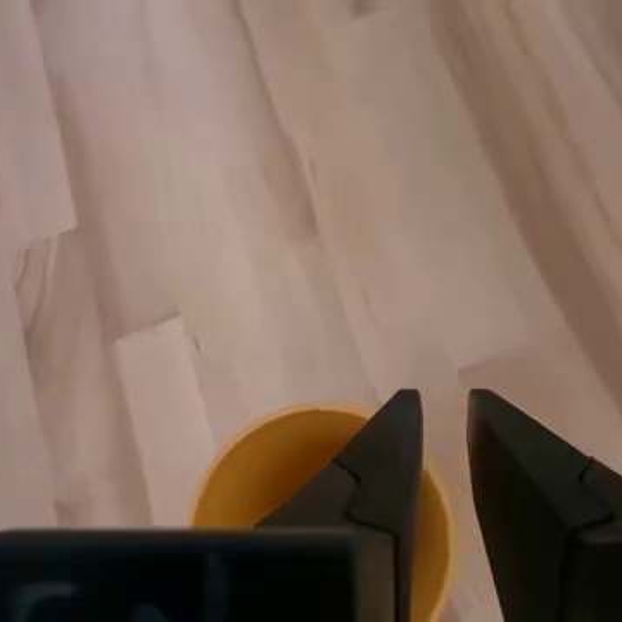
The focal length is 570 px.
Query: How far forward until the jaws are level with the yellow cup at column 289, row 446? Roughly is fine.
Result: The yellow cup at column 289, row 446 is 87 millimetres ahead.
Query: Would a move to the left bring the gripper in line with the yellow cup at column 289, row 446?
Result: yes
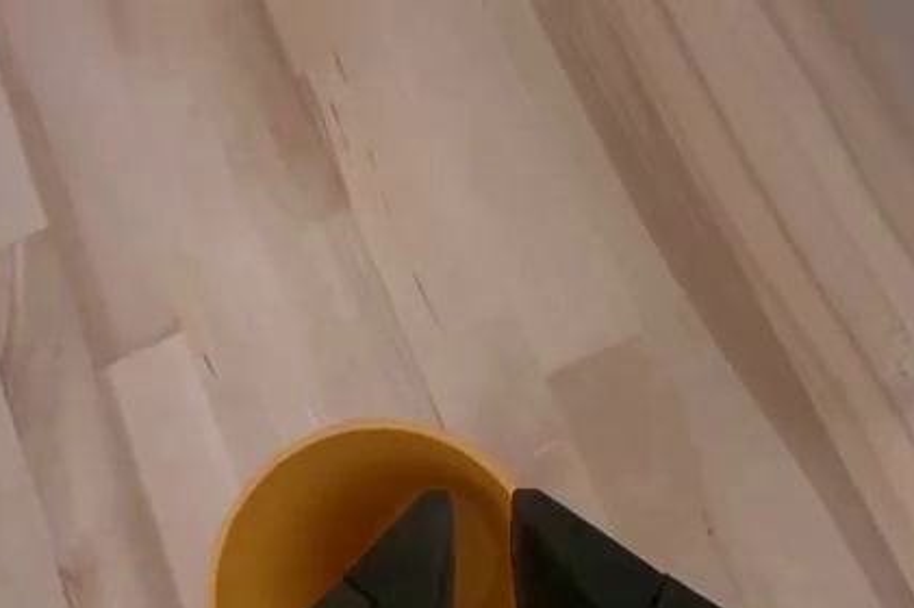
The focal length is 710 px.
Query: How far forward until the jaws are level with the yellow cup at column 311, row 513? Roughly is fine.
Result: The yellow cup at column 311, row 513 is 89 millimetres ahead.
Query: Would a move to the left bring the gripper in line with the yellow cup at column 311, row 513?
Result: yes
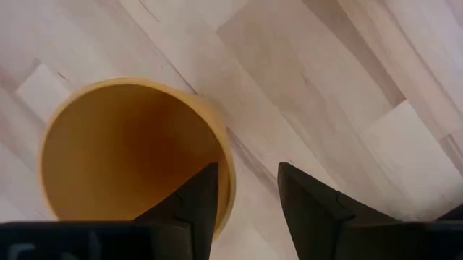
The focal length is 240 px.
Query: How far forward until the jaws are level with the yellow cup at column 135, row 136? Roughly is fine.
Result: The yellow cup at column 135, row 136 is 64 millimetres ahead.
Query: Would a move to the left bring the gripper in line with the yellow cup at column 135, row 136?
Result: yes
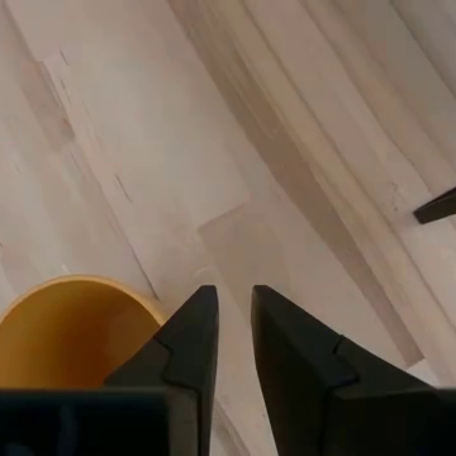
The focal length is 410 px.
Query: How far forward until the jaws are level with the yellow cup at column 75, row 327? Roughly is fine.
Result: The yellow cup at column 75, row 327 is 110 millimetres ahead.
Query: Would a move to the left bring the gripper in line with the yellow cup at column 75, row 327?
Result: yes
